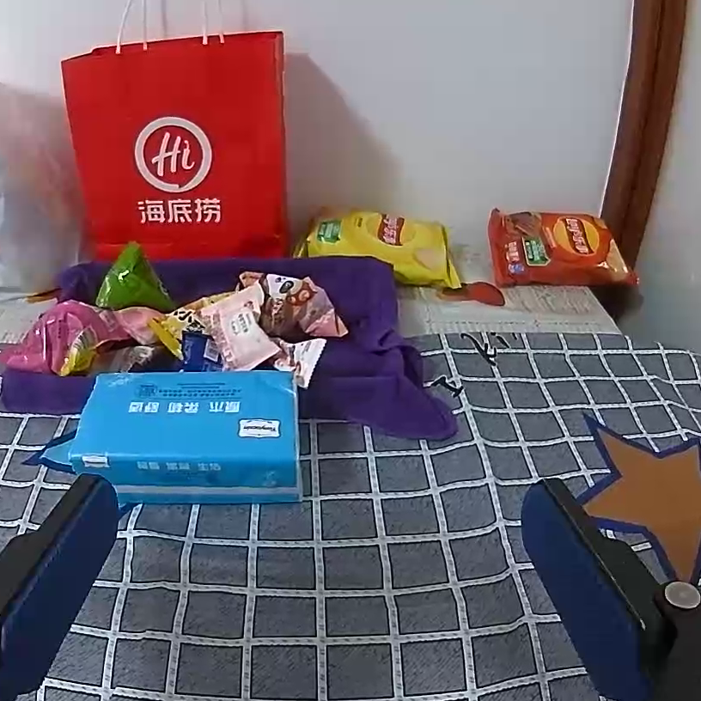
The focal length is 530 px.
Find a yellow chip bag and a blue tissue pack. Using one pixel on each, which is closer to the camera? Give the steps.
Yellow chip bag: at (412, 245), depth ≈ 60.5 cm
Blue tissue pack: at (164, 435), depth ≈ 33.4 cm
Comparison: 33.4 < 60.5
Closer to the camera: blue tissue pack
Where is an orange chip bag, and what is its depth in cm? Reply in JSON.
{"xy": [551, 249], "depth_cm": 61.1}
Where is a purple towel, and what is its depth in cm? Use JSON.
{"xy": [369, 376], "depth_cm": 41.0}
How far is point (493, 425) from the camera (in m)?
0.415
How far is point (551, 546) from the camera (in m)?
0.094
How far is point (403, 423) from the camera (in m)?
0.409
